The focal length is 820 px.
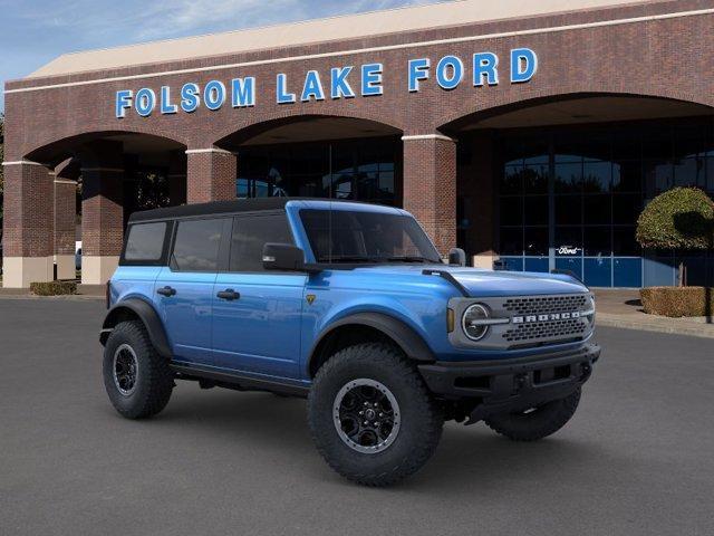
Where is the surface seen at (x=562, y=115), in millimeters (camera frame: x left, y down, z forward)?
(-7814, -5781, 31047)

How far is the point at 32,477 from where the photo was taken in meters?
5.86

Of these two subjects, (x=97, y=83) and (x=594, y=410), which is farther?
(x=97, y=83)

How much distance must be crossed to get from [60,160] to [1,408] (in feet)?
102

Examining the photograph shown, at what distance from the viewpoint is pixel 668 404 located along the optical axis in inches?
352

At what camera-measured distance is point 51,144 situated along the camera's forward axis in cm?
3500

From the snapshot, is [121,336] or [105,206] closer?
[121,336]

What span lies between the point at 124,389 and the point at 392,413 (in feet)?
11.2

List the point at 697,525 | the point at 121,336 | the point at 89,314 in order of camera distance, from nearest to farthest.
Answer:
1. the point at 697,525
2. the point at 121,336
3. the point at 89,314

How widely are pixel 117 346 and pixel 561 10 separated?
2313 centimetres

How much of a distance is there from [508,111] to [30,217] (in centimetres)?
2143

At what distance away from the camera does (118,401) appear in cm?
792

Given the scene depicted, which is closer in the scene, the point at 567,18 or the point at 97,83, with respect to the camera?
the point at 567,18

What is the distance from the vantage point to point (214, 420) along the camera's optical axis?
7941mm

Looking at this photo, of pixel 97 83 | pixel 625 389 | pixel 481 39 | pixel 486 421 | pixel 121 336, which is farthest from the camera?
pixel 97 83

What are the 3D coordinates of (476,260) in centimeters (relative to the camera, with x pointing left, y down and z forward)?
(-518, -31, 3531)

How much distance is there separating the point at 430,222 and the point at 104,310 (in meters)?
10.6

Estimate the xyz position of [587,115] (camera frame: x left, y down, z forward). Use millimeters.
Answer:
(-8785, -5807, 31188)

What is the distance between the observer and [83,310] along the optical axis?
2298 cm

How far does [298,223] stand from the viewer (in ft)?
21.8

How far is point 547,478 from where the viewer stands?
5910 mm

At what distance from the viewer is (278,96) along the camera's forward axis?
95.3ft

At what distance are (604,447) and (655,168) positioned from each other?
1111 inches
